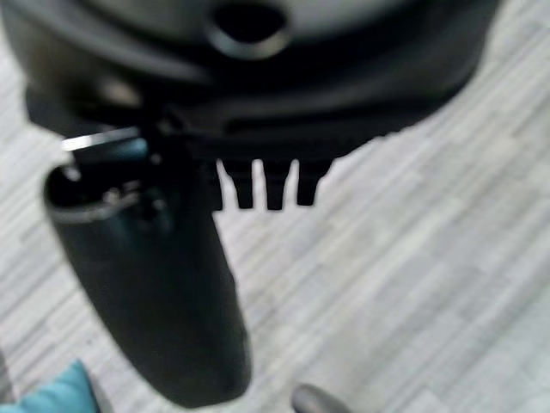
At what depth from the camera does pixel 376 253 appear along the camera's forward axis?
0.63 m

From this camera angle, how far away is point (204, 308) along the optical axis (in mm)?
63

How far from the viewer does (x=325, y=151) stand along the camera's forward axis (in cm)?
7.1

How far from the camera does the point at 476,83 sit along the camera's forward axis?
72.4 centimetres

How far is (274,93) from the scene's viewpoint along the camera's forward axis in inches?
1.91

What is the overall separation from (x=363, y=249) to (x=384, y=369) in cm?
25.9

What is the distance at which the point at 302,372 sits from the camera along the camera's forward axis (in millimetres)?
585

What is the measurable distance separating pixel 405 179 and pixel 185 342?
2.393ft

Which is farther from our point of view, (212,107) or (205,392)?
(205,392)

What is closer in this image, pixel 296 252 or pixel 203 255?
pixel 203 255

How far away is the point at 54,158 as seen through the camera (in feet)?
3.10

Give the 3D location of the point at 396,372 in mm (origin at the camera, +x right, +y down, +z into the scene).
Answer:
(257, 332, 548)

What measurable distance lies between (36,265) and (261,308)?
74.4cm

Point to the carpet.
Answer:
[413, 258]

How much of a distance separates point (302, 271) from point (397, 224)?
266mm

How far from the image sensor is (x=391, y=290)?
1.963ft

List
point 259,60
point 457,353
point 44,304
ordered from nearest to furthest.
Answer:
1. point 259,60
2. point 457,353
3. point 44,304

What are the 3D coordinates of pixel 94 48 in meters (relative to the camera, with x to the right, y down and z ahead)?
(-0.029, -0.027, 0.042)
